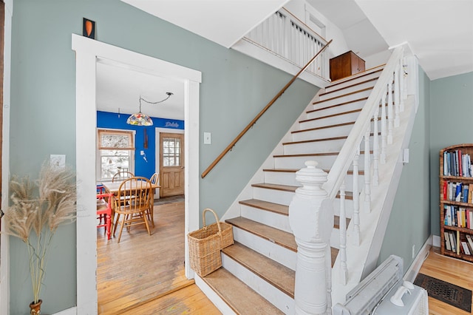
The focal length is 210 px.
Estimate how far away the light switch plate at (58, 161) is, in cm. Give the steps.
Opposite edges: (49, 161), (65, 161)
True span: about 10.7 cm
Span in the image = 65 - 49 = 16 px
Depth = focal length * true span / span in the image = 210 * 10.7 / 16 = 140.4 cm
